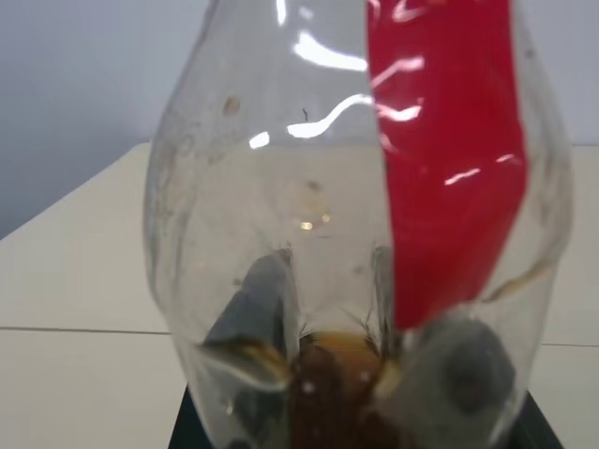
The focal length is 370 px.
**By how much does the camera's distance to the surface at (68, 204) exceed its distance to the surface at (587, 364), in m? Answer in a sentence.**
From the viewpoint, the surface at (68, 204) is farther than the surface at (587, 364) by approximately 0.201 m.

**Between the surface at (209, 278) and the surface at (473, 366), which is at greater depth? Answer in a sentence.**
Of the surface at (209, 278) and the surface at (473, 366), the camera is farther from the surface at (209, 278).

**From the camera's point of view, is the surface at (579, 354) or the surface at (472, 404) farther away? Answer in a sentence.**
Measured from the camera, the farther of the surface at (472, 404) and the surface at (579, 354) is the surface at (579, 354).

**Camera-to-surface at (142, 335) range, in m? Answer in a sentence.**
The z-distance from the camera to the surface at (142, 335) is 0.217 m.

